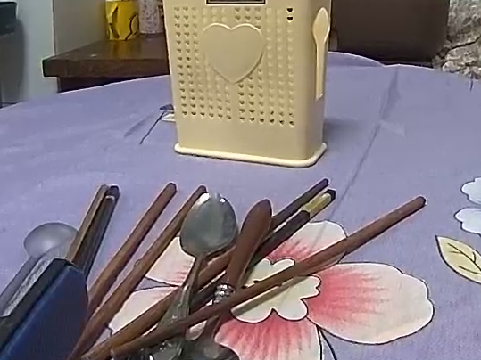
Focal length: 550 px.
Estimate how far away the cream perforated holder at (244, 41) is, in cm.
48.3
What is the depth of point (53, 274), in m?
0.093
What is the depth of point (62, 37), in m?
1.144
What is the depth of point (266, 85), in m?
0.450
